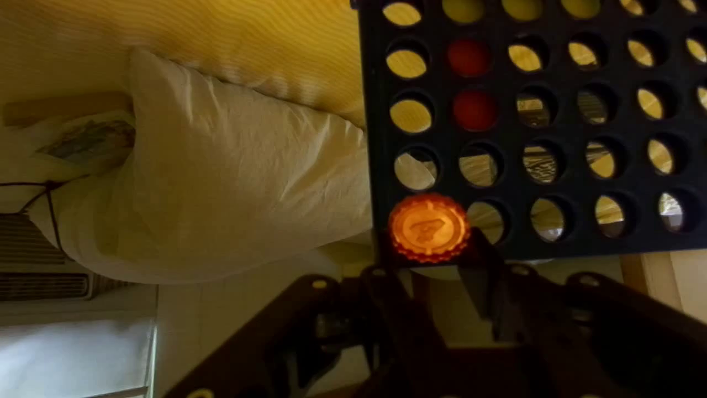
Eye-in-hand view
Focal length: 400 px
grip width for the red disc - 30 millimetres
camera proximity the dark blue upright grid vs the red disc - the red disc
